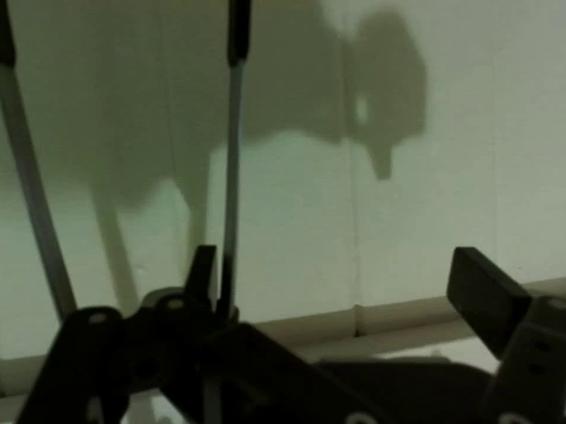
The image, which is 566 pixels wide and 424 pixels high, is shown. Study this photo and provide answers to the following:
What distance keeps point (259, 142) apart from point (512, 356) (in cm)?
13.3

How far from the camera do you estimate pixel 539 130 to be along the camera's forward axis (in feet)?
0.78

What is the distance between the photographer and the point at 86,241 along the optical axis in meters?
0.18

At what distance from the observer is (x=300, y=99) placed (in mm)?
198

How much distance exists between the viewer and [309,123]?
0.660 ft

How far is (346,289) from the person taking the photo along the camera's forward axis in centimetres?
21.9

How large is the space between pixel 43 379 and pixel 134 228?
0.349ft

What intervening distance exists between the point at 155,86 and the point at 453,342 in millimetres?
182

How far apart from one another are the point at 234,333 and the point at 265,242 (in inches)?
4.31

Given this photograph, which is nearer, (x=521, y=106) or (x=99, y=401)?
(x=99, y=401)

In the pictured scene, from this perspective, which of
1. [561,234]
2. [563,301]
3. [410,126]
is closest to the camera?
[563,301]

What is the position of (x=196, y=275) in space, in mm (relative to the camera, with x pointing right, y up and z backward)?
(-27, -20, -130)

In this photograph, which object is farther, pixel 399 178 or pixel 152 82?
pixel 399 178

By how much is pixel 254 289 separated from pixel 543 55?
18.9 centimetres

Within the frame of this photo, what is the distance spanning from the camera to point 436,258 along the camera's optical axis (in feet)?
0.76

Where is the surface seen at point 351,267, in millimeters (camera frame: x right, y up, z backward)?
(33, -27, -218)

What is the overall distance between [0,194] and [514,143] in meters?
0.24

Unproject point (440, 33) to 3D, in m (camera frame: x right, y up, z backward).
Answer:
(0.075, 0.086, -0.214)

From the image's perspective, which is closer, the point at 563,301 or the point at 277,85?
the point at 563,301

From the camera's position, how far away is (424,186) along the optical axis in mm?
223

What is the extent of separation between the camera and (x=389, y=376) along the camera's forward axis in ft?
0.30

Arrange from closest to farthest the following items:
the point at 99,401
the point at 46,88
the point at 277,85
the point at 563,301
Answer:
1. the point at 99,401
2. the point at 563,301
3. the point at 46,88
4. the point at 277,85

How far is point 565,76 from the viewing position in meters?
0.24
